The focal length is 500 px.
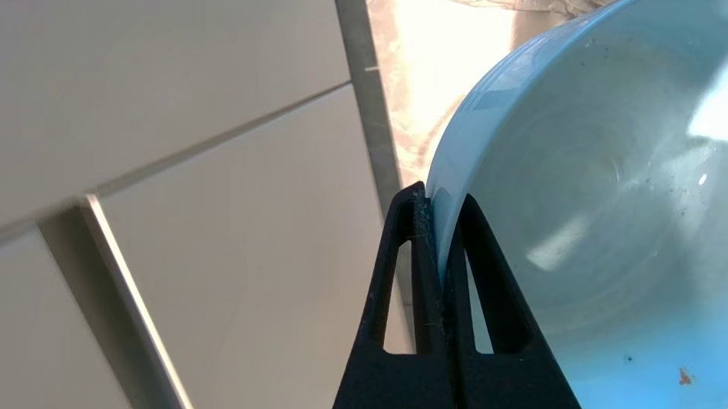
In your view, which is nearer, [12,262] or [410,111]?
[12,262]

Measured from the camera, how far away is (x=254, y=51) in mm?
432

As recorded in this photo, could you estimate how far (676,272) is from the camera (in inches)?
6.96

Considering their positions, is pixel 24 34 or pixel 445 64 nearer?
pixel 24 34

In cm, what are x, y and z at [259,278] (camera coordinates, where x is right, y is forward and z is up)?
(-8.9, 42.9, -6.4)

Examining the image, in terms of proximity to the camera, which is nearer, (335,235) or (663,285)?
(663,285)

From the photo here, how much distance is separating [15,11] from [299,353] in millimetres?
341

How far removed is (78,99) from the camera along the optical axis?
297 mm

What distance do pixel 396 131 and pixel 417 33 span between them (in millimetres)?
128

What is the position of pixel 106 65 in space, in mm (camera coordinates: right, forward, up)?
(-156, 313, 84)

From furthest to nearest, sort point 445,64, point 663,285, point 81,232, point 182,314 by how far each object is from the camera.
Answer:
point 445,64 > point 182,314 > point 81,232 > point 663,285

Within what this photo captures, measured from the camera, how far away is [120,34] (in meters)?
0.322

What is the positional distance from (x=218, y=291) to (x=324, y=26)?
0.297 m

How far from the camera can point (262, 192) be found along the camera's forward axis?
1.430ft

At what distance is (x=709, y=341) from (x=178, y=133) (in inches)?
13.05

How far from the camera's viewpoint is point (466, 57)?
1.922 feet

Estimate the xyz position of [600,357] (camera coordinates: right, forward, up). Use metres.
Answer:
(0.088, 0.178, -0.057)

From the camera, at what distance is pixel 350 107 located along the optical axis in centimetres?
57.1

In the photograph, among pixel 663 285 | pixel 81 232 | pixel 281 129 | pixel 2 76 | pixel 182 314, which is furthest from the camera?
pixel 281 129

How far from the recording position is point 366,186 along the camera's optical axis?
0.604m

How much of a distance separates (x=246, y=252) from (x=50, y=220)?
0.155 m

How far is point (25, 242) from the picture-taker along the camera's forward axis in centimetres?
27.0

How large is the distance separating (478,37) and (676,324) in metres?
0.462
